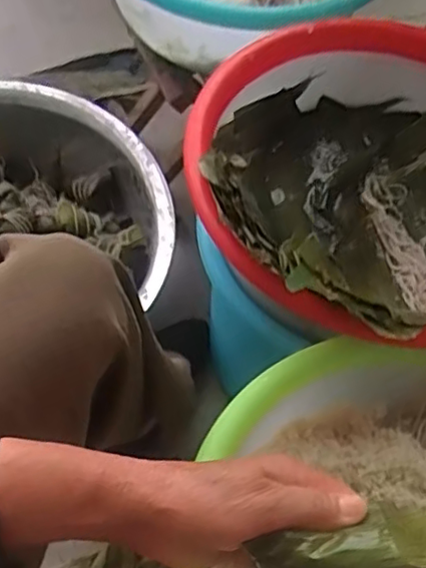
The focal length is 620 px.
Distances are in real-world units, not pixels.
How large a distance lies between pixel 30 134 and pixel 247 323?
1.490 feet

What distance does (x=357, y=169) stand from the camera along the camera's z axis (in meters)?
0.740

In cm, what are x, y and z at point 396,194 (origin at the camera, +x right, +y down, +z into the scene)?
(19.2, -8.4, 72.5)

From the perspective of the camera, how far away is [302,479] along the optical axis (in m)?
0.323

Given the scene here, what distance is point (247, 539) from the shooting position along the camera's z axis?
29.8cm

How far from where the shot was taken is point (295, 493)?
30.9cm

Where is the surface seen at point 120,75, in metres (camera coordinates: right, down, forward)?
(-0.163, -0.336, 1.183)

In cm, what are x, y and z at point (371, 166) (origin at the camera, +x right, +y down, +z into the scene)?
(16.7, -11.4, 74.2)

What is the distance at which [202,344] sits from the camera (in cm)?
94.1

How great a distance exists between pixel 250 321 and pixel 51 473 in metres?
0.499

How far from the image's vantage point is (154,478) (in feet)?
0.982

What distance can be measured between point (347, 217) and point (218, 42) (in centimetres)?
26.0

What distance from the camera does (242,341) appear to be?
0.798 m

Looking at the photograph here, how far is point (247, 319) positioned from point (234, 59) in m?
0.269

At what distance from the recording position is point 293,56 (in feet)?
2.398

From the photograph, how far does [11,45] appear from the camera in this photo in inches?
57.35
